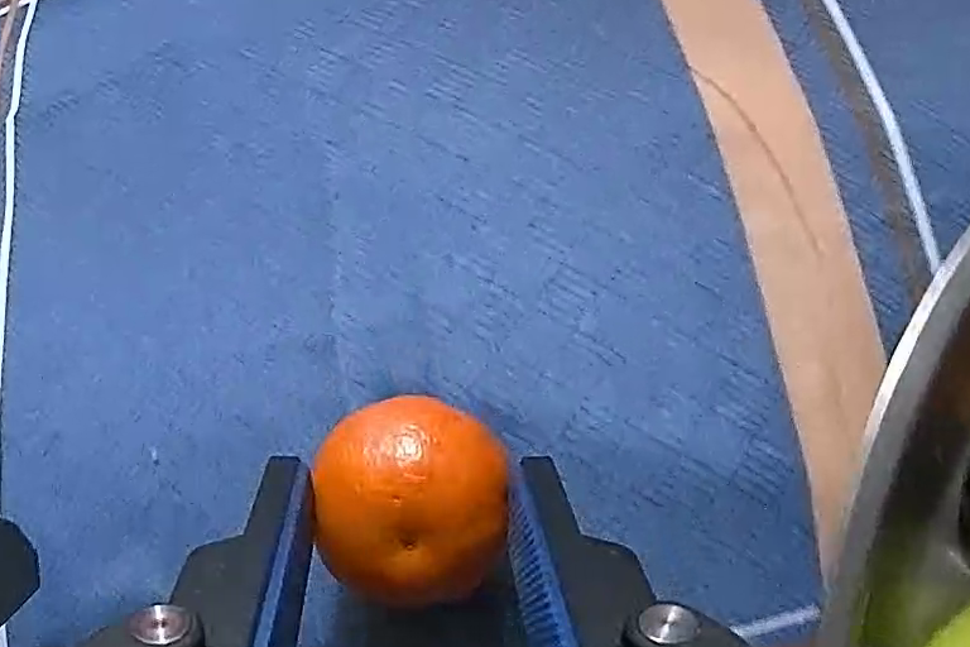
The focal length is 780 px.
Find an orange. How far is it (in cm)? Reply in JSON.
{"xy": [409, 501], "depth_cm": 11.7}
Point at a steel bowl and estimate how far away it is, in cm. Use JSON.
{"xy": [912, 374], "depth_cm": 11.3}
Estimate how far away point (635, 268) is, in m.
0.162
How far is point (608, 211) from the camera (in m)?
0.168
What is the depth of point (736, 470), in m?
0.143
